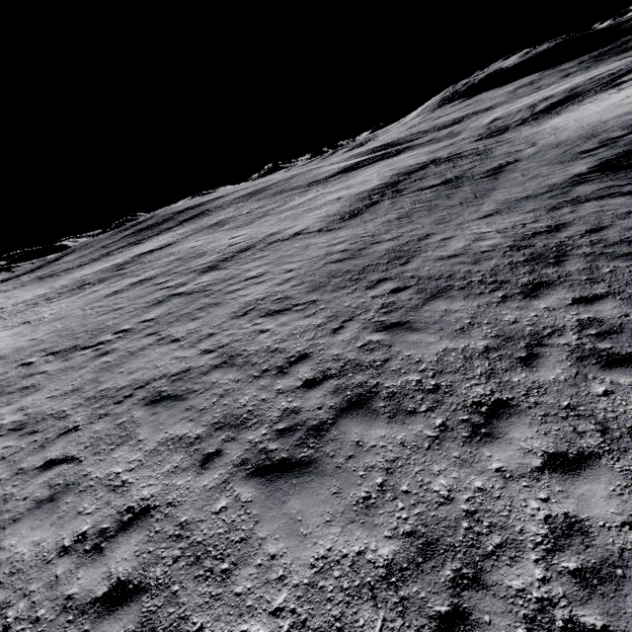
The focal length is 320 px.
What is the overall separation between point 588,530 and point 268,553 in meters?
3.57

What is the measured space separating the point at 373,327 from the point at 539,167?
15.2m

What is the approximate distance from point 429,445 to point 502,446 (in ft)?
3.09

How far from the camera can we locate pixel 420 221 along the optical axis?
567 inches

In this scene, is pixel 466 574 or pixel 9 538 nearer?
pixel 466 574

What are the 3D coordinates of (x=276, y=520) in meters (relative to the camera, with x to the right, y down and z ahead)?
(-0.53, 2.78, 4.28)

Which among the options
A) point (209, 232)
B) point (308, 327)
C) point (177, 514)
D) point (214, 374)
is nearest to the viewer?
point (177, 514)

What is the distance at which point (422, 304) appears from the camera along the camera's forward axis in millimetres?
8031

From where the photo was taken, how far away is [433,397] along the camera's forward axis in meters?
5.34

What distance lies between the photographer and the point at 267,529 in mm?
4215

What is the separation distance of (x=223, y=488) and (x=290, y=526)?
4.54 ft

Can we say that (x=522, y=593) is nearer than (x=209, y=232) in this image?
Yes

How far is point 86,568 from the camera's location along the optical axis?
4430 millimetres

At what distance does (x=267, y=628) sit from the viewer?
3318 mm

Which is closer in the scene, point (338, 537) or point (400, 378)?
point (338, 537)

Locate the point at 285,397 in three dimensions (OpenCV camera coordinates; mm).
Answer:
(-611, 1652, 6406)

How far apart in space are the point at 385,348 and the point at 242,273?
10.6 meters

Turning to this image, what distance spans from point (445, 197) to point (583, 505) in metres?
16.1

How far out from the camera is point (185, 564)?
4.12m

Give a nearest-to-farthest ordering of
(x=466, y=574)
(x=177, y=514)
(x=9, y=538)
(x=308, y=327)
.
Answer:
1. (x=466, y=574)
2. (x=177, y=514)
3. (x=9, y=538)
4. (x=308, y=327)

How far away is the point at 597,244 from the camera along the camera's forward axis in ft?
27.1

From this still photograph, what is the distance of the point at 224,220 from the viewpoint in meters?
39.7

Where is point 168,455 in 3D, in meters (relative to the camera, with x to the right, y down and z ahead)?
(-2.78, 2.63, 5.95)
